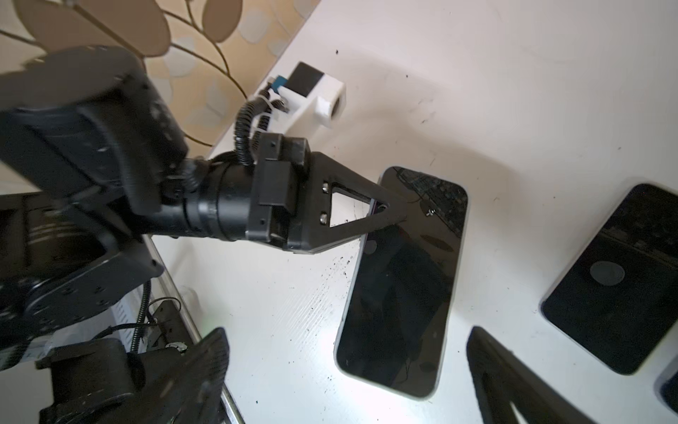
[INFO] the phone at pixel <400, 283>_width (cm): 7.2
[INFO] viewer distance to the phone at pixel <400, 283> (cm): 17.4
